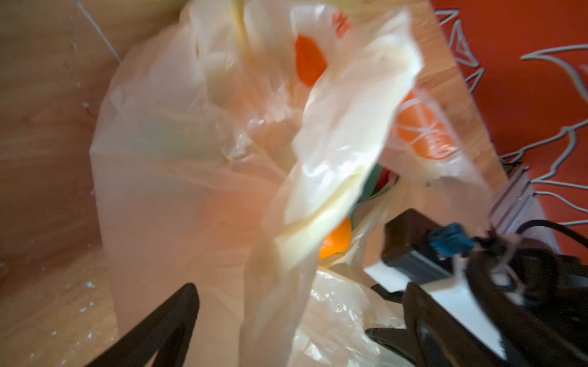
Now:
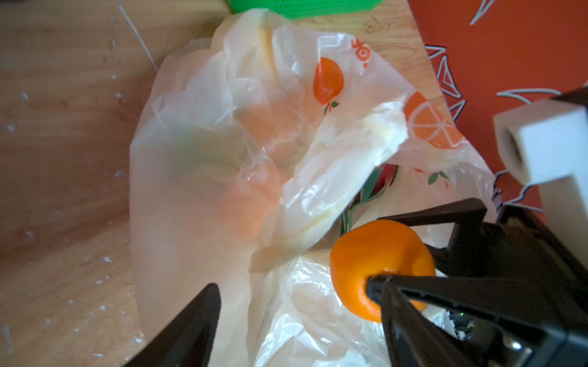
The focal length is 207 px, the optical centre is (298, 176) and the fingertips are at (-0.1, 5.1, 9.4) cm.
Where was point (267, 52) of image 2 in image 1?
[241, 29]
